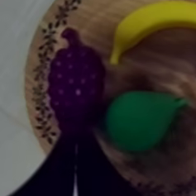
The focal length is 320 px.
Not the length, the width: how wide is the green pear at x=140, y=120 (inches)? 2.6 inches
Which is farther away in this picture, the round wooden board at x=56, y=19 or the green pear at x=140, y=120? The round wooden board
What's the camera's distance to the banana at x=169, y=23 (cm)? 35.2 centimeters
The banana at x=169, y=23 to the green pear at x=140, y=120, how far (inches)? 4.6 inches
